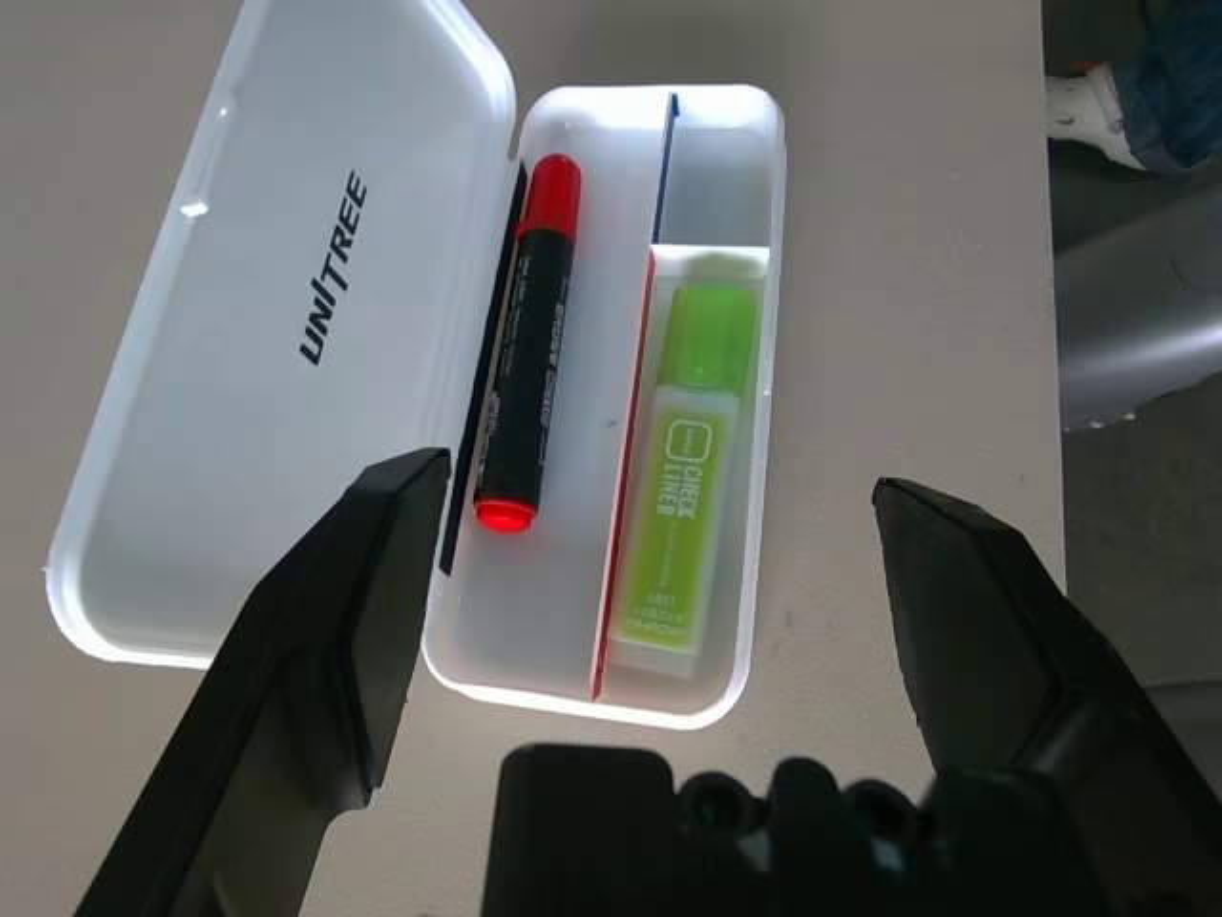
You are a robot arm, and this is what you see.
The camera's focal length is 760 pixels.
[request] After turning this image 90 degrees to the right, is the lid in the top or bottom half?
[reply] Top.
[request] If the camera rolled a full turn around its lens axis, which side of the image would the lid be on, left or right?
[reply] Left.
